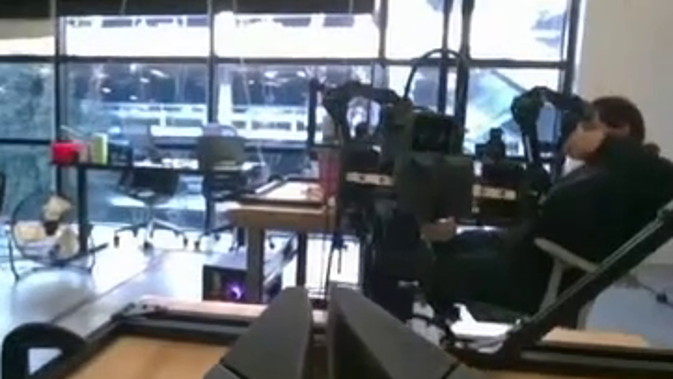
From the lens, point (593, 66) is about 4.15 meters away.
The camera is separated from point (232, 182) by 4.51 meters.
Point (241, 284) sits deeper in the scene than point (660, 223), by 1.96 meters.
